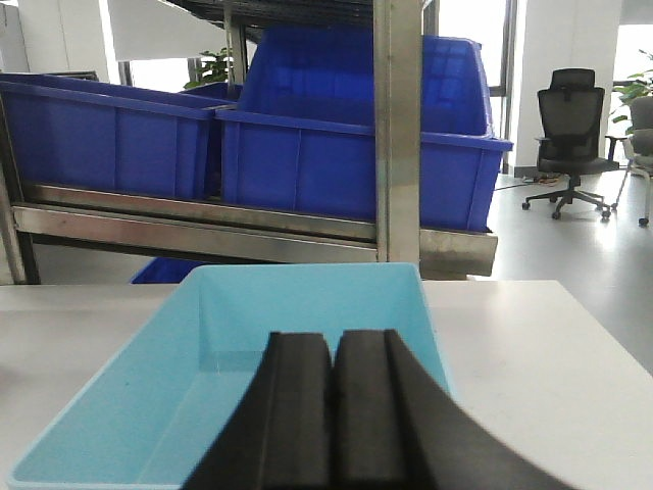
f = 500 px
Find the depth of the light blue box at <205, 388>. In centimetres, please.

Depth: 51.2 centimetres.

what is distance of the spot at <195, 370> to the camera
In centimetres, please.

Roughly 52.5 centimetres.

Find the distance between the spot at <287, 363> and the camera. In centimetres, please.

Around 9.7 centimetres.

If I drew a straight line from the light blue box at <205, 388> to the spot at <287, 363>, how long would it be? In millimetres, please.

It's about 451 millimetres.

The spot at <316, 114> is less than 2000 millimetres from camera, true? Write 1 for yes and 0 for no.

1

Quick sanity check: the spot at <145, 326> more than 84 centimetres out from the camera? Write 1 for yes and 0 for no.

0

